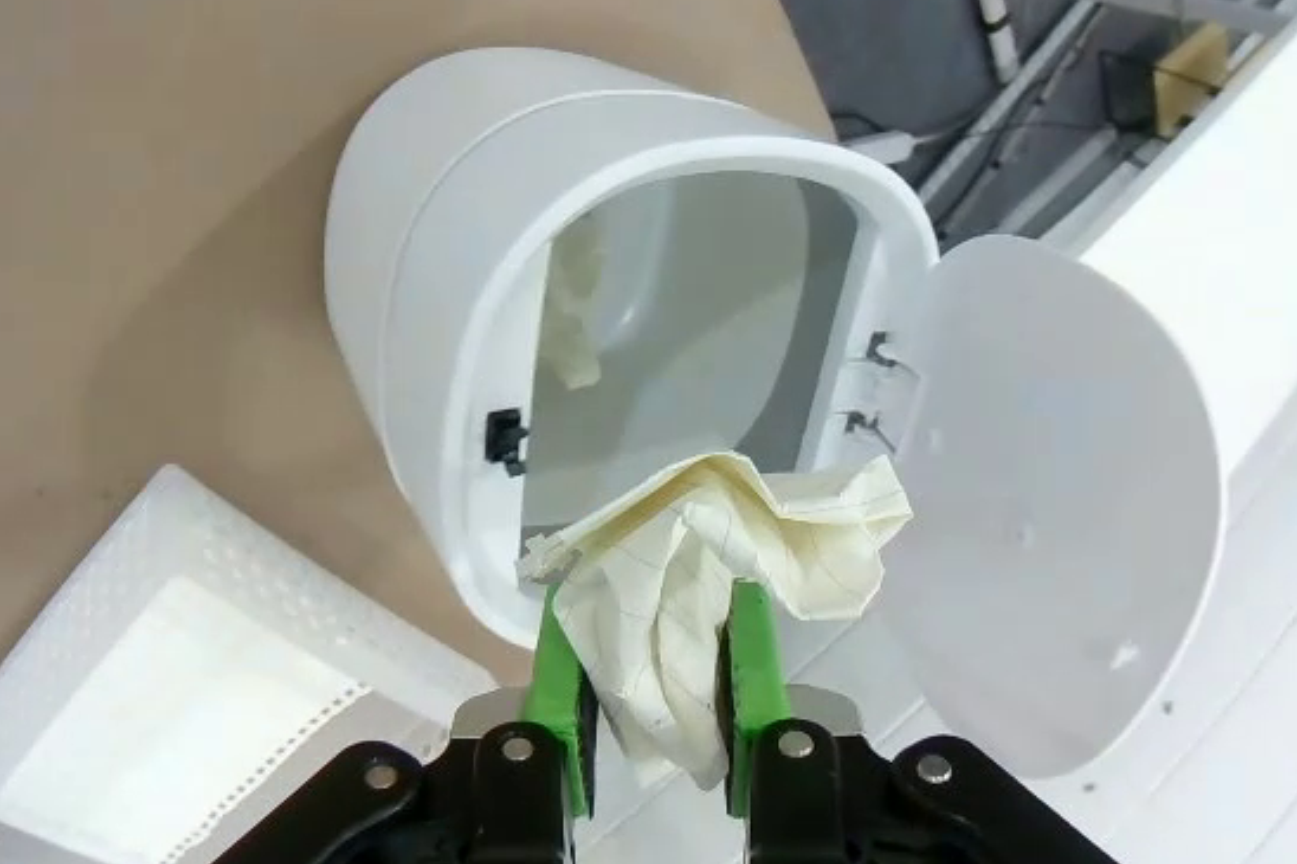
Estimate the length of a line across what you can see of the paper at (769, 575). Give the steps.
True span ~ 5.5 cm
Endpoints: (593, 679), (905, 497)
Span in the image = sqrt((905 - 593)**2 + (679 - 497)**2) = 361 px
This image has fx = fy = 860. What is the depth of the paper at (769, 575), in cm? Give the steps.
Distance = focal length * true span / span in the image = 860 * 5.5 / 361 = 13.1 cm
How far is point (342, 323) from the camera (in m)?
0.242
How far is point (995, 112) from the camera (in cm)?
163.1
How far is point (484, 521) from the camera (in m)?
0.182
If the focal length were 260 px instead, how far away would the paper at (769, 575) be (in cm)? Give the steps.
Distance = focal length * true span / span in the image = 260 * 5.5 / 361 = 4.0 cm
